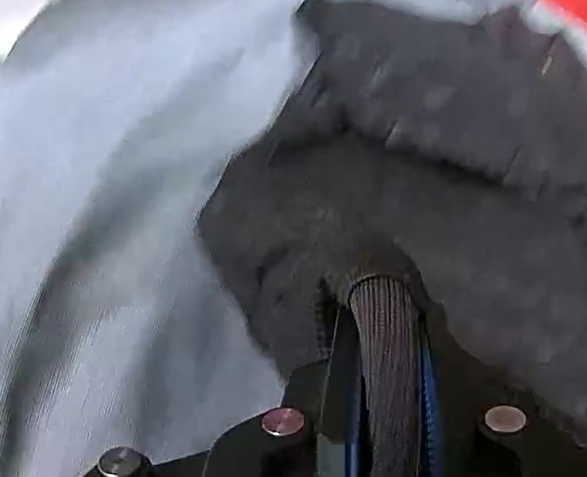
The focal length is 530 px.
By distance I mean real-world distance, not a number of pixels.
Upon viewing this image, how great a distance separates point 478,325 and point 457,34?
31.6cm

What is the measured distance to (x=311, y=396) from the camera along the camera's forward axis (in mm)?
92

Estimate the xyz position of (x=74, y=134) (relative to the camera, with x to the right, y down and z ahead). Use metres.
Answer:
(-0.145, -0.064, 0.321)

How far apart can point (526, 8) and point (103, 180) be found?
655mm

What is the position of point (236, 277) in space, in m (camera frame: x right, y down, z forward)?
(-0.030, 0.020, 0.276)

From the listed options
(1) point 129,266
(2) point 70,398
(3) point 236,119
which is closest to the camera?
(2) point 70,398

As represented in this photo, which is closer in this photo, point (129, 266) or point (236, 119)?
point (129, 266)

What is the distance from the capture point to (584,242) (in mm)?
367

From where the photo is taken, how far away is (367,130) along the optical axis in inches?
14.53

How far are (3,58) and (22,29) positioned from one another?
0.147ft

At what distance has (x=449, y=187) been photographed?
1.187 feet

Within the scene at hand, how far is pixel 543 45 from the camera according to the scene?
0.542 metres

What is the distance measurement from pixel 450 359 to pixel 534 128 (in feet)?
1.226

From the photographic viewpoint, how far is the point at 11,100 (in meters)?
0.330

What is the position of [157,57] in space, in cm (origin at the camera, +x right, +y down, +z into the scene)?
(-11.0, -13.7, 38.9)

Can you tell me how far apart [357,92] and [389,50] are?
0.069m

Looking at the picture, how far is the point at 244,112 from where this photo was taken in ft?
1.202

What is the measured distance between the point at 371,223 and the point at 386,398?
232 mm

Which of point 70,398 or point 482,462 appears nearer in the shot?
point 482,462

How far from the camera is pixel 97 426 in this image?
221 millimetres

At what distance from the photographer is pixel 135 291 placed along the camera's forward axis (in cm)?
26.6

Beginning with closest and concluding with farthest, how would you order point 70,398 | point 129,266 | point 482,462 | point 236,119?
point 482,462, point 70,398, point 129,266, point 236,119

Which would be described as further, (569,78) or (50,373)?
(569,78)
